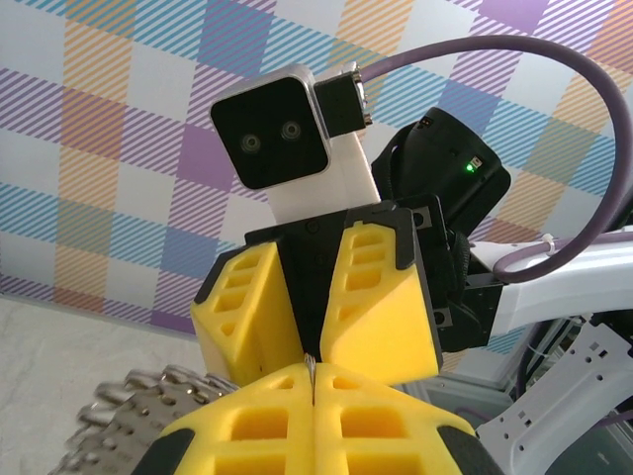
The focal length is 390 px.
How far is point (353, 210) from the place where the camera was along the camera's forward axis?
0.545ft

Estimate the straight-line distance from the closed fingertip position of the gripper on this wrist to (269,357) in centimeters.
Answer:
3.6

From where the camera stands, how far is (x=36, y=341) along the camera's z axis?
56.1cm

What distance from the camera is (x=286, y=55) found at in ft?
1.777

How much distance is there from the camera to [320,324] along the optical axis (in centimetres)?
17.7

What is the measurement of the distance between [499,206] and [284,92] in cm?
60.4

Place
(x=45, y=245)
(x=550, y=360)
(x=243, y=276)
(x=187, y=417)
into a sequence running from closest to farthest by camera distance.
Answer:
(x=187, y=417), (x=243, y=276), (x=45, y=245), (x=550, y=360)

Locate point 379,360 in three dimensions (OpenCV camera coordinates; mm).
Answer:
(18, 32, 103)

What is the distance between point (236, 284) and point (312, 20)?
1.623ft

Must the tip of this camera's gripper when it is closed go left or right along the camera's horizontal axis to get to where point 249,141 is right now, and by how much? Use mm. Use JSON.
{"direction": "left", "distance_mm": 26}

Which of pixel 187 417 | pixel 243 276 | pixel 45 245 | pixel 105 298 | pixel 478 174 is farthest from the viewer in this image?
pixel 105 298

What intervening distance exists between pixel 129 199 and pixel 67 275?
7.74 inches

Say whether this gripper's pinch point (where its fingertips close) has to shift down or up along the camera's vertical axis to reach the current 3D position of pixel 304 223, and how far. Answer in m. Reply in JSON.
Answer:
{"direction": "up", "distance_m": 0.042}

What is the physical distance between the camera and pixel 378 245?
131mm

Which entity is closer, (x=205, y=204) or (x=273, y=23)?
(x=273, y=23)

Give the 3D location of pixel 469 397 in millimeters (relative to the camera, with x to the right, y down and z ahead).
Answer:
(308, 308, 749)

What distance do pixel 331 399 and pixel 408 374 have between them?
0.042m

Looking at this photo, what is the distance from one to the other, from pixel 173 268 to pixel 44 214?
224 millimetres

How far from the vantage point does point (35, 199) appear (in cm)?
62.2

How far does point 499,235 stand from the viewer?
675 millimetres

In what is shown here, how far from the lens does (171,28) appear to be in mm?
523

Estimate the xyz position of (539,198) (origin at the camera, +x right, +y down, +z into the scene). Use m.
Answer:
(0.384, -0.068, 0.648)

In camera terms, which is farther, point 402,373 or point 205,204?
point 205,204

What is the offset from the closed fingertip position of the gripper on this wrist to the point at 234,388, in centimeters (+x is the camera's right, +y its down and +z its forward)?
(-2.1, 0.4, 0.9)

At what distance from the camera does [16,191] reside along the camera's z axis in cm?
61.5

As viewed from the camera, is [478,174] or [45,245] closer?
[478,174]

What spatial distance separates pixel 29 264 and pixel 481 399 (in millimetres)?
873
